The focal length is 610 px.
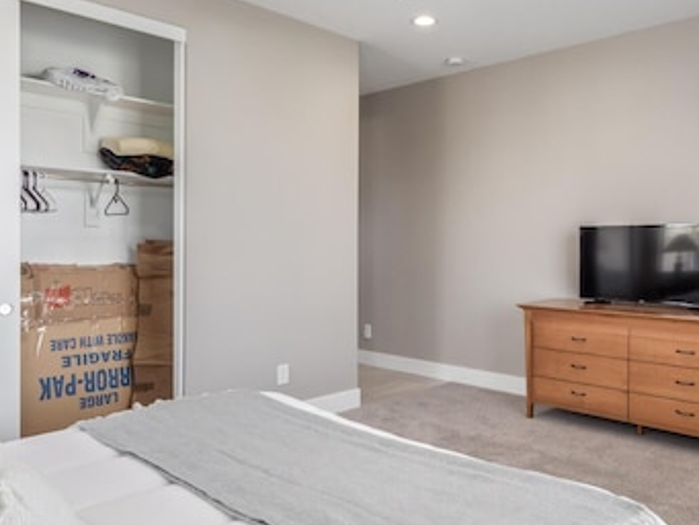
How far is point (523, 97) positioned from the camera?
453cm

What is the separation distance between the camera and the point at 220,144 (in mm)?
3559

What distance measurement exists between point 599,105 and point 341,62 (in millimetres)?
1817

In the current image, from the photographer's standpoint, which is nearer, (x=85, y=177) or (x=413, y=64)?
(x=85, y=177)

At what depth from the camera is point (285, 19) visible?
12.6 feet

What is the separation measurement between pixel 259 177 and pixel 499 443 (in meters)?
2.11

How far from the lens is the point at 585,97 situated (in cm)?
415

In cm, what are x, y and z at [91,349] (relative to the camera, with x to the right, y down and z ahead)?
(-132, 45, 336)

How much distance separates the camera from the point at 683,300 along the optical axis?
3.48 m

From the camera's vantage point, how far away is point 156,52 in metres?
3.74

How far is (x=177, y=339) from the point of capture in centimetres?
342

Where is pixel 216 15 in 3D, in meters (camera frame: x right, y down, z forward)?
(-0.74, -1.40, 3.54)

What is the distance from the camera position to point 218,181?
3.56m

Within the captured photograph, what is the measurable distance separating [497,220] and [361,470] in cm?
353

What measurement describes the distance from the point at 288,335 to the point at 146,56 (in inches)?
73.4

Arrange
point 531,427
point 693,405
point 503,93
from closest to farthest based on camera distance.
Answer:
point 693,405 < point 531,427 < point 503,93

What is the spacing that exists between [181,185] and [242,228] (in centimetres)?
44

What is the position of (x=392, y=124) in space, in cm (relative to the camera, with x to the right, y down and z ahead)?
(41, -127, 556)

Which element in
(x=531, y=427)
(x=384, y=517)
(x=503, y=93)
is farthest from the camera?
(x=503, y=93)

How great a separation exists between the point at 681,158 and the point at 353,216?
219 cm

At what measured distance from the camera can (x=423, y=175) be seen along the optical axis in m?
5.32

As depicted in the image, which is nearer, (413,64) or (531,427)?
(531,427)

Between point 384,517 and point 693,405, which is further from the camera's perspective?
point 693,405
